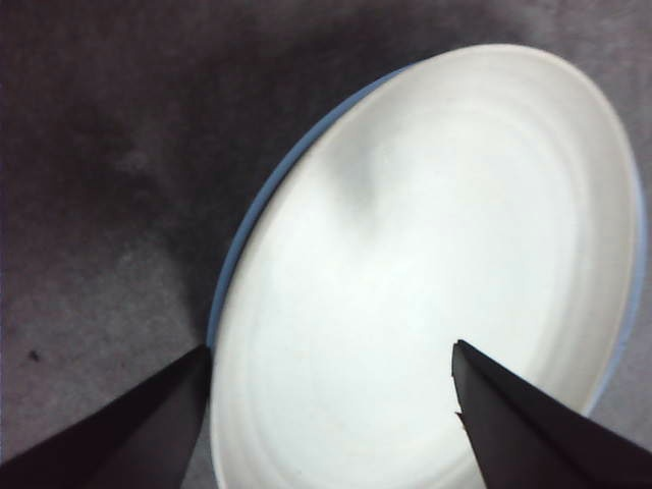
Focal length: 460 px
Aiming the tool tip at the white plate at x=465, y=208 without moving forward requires 53 mm to the right and 19 mm up.
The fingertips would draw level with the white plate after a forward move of 77 mm.
